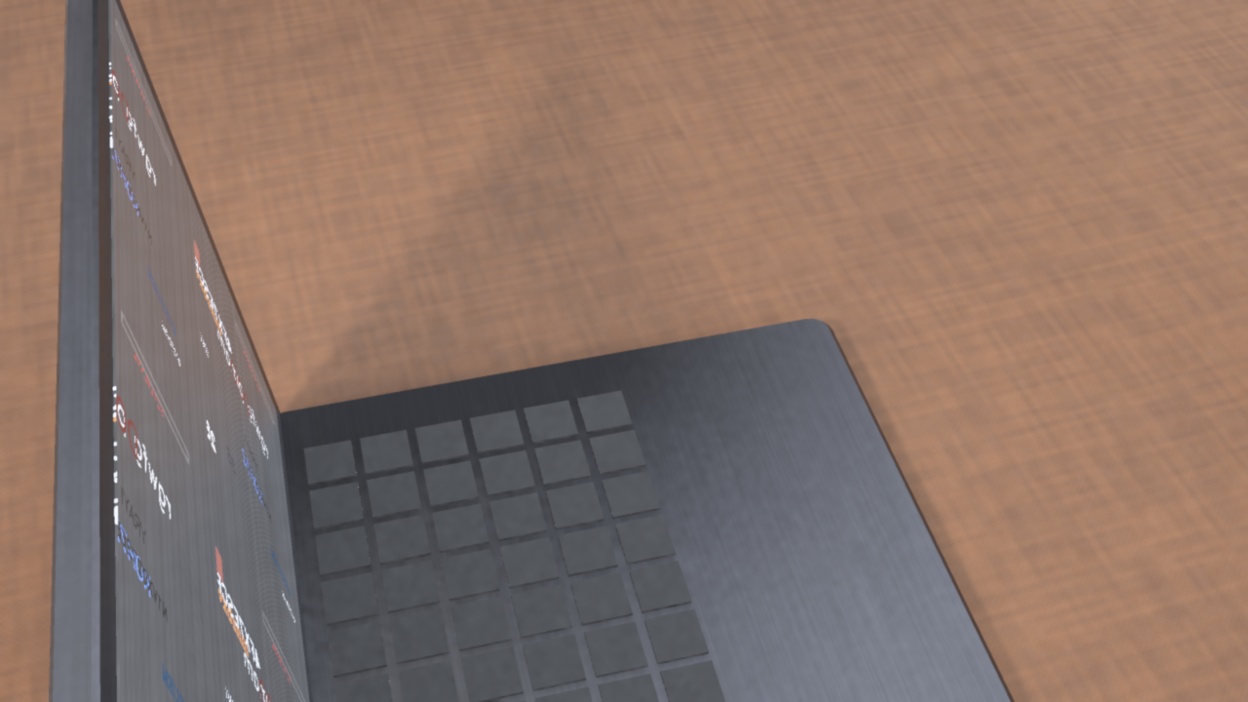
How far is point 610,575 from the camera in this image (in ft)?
1.555

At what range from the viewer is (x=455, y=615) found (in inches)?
18.25

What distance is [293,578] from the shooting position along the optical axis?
1.514 ft

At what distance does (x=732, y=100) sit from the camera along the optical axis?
0.671m

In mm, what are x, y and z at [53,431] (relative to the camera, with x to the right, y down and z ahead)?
(-203, 29, 535)

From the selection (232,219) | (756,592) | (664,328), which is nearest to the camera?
(756,592)

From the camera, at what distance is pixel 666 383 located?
53.3 centimetres

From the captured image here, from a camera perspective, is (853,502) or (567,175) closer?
(853,502)

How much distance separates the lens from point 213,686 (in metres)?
0.313

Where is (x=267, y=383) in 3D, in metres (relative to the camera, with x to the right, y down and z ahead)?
(-0.121, 0.011, 0.512)

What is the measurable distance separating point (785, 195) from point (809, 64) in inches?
3.74

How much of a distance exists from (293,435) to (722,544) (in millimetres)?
152

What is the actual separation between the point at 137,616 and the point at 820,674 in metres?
0.239

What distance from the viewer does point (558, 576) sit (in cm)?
47.4

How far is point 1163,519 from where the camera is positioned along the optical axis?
50.5cm

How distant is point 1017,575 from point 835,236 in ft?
0.566

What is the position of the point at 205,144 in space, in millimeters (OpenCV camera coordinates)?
(-181, -89, 650)

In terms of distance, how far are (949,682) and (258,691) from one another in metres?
0.204

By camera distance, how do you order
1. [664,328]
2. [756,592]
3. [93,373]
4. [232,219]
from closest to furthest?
[93,373] < [756,592] < [664,328] < [232,219]

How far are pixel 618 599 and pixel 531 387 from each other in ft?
0.315

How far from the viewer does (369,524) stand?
0.490 m

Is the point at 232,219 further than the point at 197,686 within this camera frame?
Yes
